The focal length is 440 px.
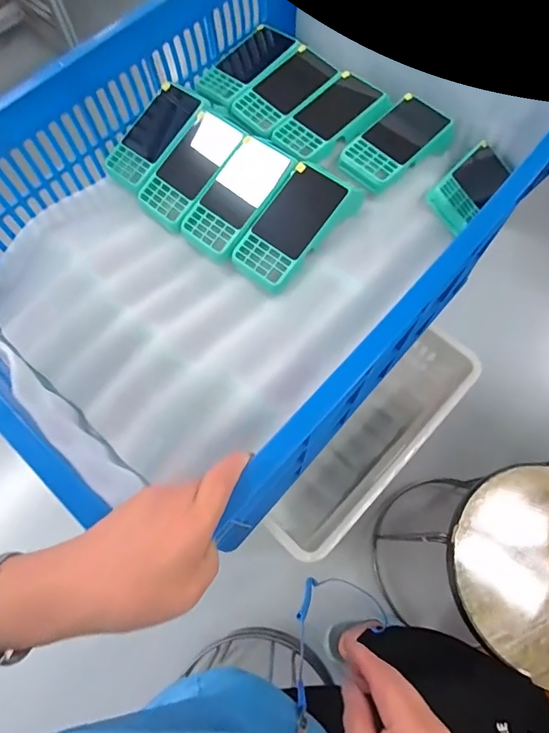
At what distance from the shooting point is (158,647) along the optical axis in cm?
92.1

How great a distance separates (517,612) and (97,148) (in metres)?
0.817

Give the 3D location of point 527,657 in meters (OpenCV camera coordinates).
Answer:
(0.323, 0.370, 0.558)

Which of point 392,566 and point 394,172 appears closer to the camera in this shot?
point 394,172

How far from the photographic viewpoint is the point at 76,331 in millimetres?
484

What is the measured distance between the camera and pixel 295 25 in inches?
26.91

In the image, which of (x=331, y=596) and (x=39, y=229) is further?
(x=331, y=596)

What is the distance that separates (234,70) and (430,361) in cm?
59.9

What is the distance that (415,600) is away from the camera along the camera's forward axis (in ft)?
3.175

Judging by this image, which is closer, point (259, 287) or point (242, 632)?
point (259, 287)

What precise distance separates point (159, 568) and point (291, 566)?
814 mm

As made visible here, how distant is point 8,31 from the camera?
5.488 ft

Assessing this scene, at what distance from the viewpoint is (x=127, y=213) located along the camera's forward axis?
1.834 ft

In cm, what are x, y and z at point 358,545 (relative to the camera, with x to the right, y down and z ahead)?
(19.7, 41.7, 102.3)

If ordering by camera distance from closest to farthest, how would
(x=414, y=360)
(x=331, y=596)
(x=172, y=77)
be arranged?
(x=172, y=77) → (x=414, y=360) → (x=331, y=596)

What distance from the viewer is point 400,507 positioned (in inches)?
41.68

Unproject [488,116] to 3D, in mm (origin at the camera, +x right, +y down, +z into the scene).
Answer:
(290, -339, 596)

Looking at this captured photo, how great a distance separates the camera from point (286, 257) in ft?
1.634

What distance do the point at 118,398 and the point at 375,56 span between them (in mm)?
617

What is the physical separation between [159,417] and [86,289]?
6.99 inches

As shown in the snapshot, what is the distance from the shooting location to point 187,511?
276 mm

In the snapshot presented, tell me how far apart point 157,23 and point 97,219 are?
24.5cm

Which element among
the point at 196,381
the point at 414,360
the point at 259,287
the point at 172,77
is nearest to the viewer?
the point at 196,381
